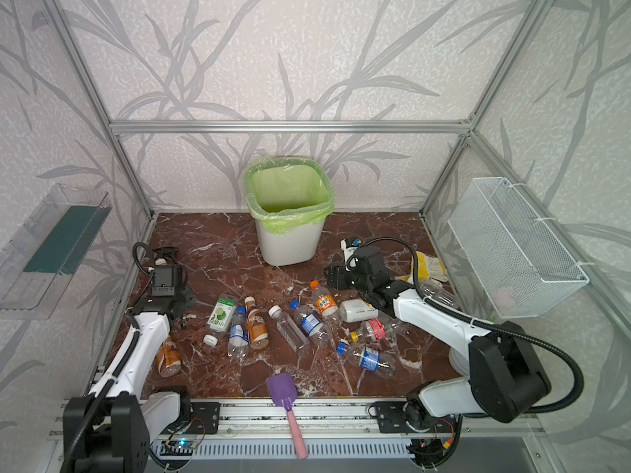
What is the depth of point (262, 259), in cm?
105.9
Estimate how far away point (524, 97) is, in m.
0.796
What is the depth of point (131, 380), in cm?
44.0
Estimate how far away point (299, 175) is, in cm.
100.2
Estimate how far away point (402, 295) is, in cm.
61.4
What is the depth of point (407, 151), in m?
1.080
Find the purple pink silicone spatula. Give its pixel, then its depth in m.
(282, 387), 0.793 m
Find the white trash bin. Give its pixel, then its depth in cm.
(292, 247), 103.5 cm
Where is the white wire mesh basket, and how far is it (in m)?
(525, 270), 0.639 m
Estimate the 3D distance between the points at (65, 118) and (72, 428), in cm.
77.6
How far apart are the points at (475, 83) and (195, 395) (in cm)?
122.5
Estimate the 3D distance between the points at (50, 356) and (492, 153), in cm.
136.9
